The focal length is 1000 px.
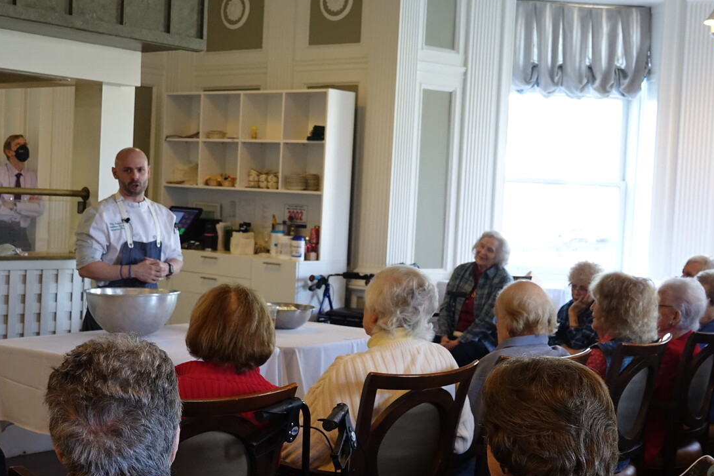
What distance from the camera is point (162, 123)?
889 centimetres

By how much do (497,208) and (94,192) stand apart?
13.9 ft

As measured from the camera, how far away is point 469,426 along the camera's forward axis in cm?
302

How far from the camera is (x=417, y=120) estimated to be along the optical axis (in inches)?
310

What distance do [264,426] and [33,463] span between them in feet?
8.40

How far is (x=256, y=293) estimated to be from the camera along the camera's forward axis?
272 cm

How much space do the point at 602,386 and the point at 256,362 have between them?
1.16m

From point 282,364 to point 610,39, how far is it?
19.6 ft

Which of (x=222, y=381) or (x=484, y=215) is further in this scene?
(x=484, y=215)

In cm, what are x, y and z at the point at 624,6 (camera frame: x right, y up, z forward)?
(229, 198, 877)

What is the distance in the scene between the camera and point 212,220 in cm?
855

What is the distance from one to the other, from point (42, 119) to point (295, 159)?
7.22 feet

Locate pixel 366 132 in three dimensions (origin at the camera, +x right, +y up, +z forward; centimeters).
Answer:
(7, 83, 790)

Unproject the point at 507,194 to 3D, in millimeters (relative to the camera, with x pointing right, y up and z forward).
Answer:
(1366, 394, 9184)

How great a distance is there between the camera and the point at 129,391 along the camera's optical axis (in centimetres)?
151

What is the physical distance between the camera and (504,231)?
9.15m

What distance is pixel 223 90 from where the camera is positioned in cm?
863

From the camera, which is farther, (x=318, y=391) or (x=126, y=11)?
(x=126, y=11)

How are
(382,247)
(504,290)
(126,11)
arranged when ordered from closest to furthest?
(504,290), (126,11), (382,247)

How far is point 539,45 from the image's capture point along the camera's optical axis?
8.79m

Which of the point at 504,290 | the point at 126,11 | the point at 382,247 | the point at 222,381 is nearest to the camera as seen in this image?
the point at 222,381

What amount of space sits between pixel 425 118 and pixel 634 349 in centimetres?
486
